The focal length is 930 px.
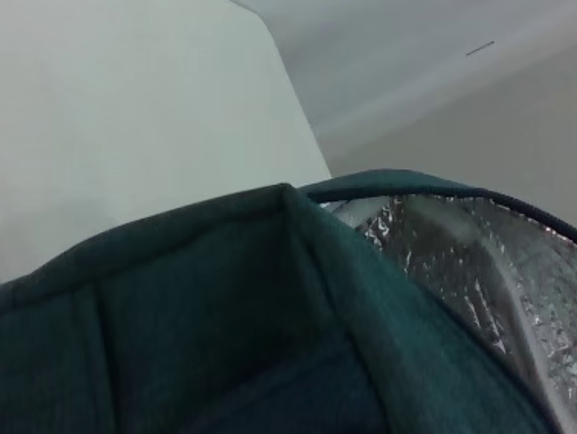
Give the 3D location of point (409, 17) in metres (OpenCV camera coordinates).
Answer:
(0.129, -0.213, 1.006)

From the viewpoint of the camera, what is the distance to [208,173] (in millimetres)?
588

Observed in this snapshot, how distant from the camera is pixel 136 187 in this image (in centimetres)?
48.6

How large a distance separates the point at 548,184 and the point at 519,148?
6.7 centimetres

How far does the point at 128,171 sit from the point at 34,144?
81mm

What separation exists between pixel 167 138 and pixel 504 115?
0.973 meters

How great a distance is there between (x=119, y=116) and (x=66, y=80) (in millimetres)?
46

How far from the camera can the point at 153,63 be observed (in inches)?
22.77

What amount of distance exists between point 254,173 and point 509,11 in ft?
1.905

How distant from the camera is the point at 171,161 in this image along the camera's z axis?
1.781 ft

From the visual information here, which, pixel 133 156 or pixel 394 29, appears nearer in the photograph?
pixel 133 156

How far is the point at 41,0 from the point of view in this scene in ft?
1.555

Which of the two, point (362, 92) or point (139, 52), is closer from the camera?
point (139, 52)

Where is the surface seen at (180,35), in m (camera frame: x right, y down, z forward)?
(-0.075, -0.127, 0.645)

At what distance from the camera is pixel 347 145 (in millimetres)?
1489

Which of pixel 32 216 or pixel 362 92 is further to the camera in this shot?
pixel 362 92

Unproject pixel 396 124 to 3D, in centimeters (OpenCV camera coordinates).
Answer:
(16.6, -14.4, 146.0)

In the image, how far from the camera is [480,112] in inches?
56.76

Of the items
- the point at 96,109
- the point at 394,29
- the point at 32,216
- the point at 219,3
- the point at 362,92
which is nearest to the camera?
the point at 32,216

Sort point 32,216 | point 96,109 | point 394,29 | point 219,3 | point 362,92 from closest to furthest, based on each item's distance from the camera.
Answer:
point 32,216
point 96,109
point 219,3
point 394,29
point 362,92

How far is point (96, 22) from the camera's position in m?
0.526

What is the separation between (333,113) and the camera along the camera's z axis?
1299mm

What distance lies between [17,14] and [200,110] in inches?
7.55
